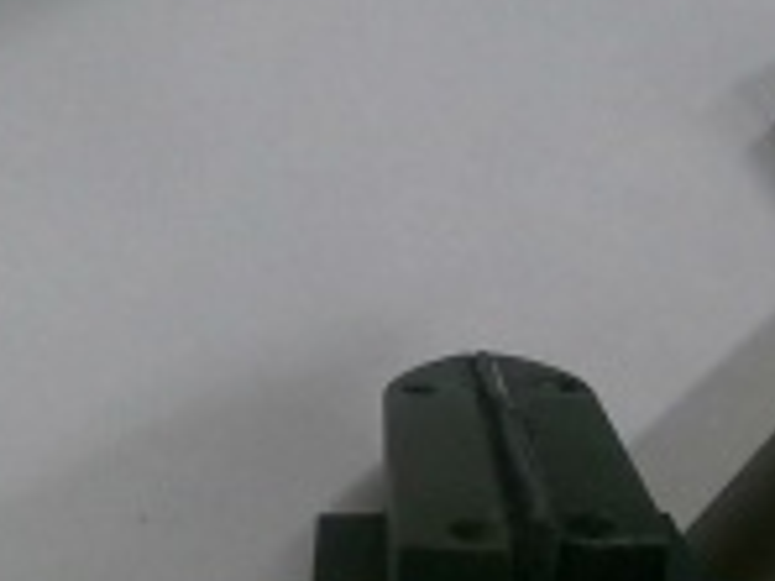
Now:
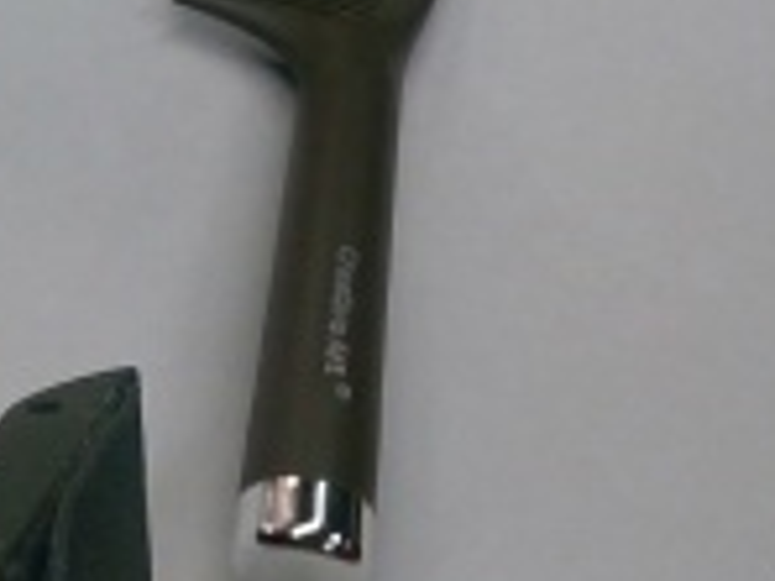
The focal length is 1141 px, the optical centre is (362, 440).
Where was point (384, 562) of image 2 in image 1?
out of view
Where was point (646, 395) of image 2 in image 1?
out of view
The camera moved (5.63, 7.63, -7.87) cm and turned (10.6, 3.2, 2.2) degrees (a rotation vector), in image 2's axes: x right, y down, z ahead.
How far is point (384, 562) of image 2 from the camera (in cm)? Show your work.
Same point in image 1: out of view, so can't triangulate
Depth by eye: about 17.3 cm
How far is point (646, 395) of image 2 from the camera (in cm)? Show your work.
Same point in image 1: out of view, so can't triangulate
Depth by eye: about 20.8 cm
